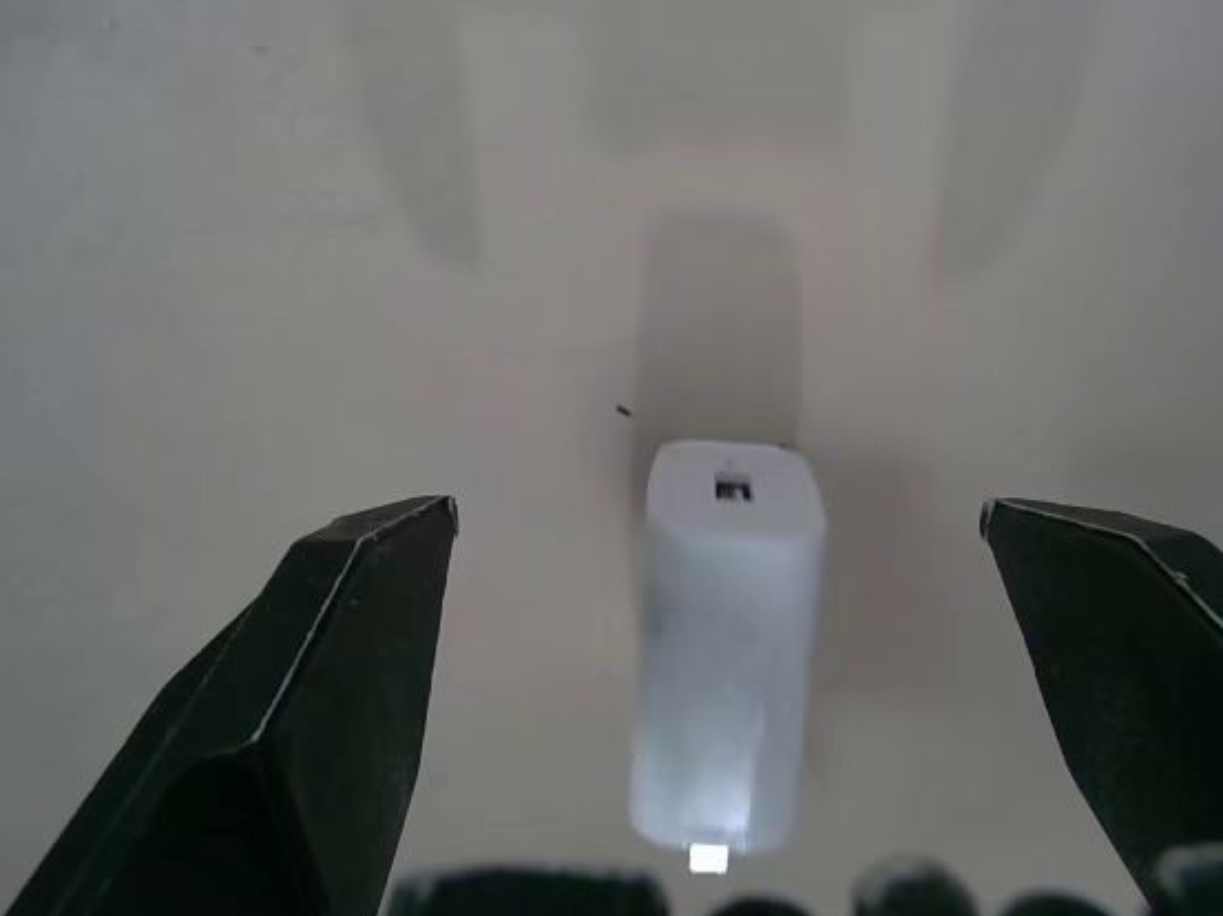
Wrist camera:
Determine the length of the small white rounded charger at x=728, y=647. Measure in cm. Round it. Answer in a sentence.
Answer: The maximum extent of the small white rounded charger at x=728, y=647 is roughly 6 cm.
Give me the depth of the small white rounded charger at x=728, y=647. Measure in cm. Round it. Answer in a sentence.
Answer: The small white rounded charger at x=728, y=647 appears at a camera distance of 11 cm.
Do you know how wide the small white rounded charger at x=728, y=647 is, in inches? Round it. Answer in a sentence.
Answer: A grasp on the small white rounded charger at x=728, y=647 requires a jaw opening of about 1 in.
